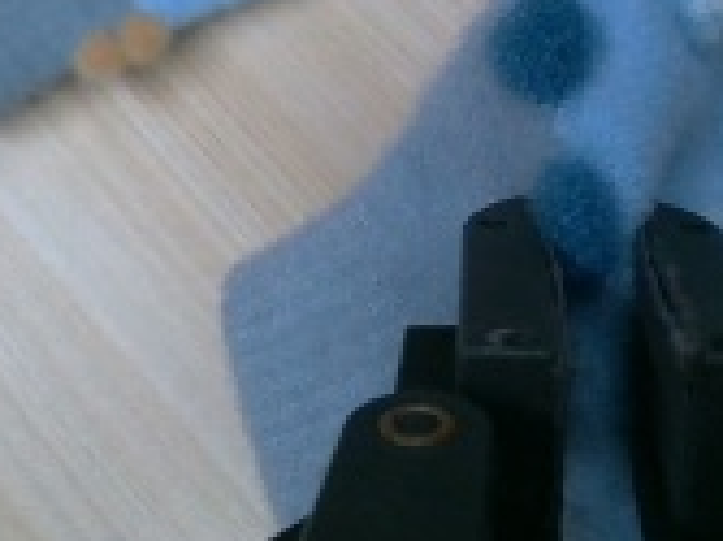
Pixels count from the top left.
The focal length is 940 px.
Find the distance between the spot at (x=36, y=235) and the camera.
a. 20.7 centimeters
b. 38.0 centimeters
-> a.
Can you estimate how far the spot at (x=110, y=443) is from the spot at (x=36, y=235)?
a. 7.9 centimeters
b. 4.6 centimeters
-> b.
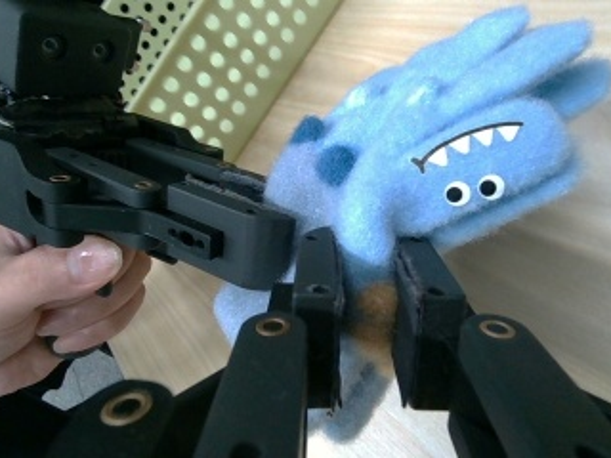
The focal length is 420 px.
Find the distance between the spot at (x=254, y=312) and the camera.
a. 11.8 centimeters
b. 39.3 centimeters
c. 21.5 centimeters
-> a.
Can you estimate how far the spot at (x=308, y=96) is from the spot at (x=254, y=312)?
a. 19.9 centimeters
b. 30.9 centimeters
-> a.
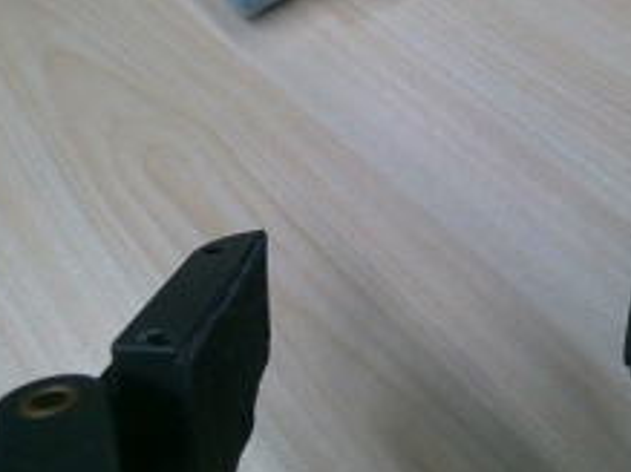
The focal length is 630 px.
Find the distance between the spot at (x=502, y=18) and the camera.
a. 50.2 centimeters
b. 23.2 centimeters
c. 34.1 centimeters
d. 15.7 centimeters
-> d.
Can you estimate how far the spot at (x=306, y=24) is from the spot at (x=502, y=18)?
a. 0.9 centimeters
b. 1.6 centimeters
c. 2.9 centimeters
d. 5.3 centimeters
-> d.
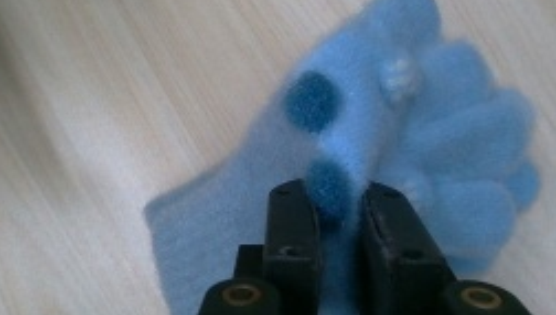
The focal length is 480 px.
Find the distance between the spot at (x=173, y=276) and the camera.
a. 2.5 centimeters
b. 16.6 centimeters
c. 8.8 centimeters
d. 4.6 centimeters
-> b.
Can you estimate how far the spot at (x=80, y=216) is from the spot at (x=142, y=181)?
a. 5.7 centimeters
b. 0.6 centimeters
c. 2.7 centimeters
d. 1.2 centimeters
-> c.
